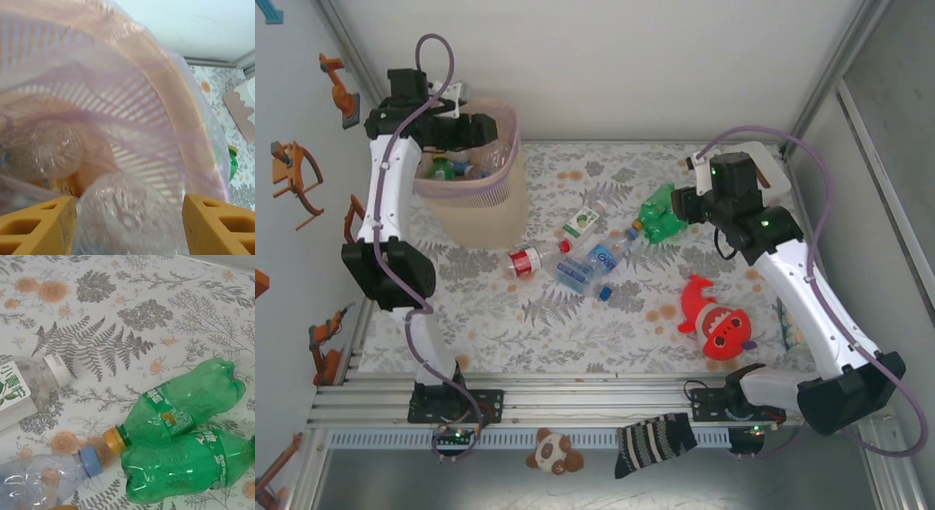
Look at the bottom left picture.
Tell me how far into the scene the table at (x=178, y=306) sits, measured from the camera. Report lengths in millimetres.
The depth is 496 millimetres.

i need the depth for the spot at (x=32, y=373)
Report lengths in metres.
It's roughly 0.419 metres from the lens.

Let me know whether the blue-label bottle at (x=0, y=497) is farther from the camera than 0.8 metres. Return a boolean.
False

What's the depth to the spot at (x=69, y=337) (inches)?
Roughly 18.9 inches.

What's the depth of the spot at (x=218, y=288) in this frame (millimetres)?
It's roughly 508 millimetres from the lens.

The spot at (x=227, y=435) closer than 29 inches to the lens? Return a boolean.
True

